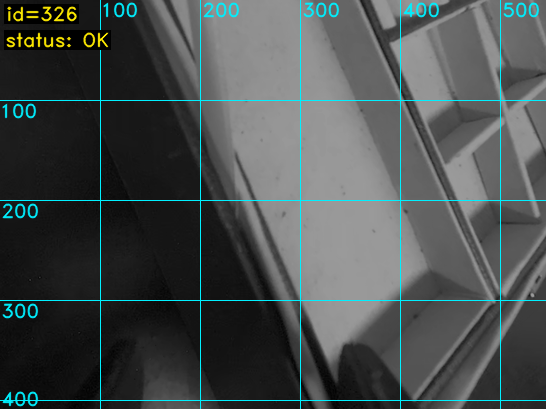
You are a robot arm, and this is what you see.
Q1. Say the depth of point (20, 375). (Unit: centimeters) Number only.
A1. 11.3

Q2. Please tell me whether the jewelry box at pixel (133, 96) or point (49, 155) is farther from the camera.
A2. point (49, 155)

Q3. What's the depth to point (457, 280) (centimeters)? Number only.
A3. 13.8

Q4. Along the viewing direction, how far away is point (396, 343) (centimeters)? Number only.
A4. 13.0

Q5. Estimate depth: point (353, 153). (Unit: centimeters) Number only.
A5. 12.8

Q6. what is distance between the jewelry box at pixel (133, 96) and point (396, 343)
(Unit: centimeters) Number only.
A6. 9.9

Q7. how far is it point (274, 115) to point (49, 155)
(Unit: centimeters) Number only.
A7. 7.0

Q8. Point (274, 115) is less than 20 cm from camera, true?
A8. Yep.

